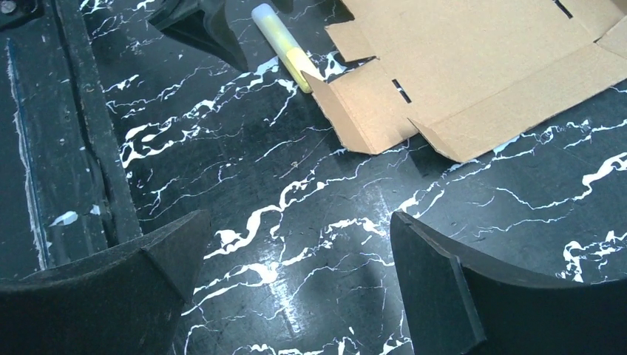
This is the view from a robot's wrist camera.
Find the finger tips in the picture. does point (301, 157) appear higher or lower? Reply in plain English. In the picture, point (301, 157) appears higher than the finger tips.
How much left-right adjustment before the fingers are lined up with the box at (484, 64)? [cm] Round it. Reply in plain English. About 17cm to the right.
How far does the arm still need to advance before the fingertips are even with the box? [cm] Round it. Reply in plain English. 19cm.
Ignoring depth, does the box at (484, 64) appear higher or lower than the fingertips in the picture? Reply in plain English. In the picture, the box at (484, 64) appears higher than the fingertips.
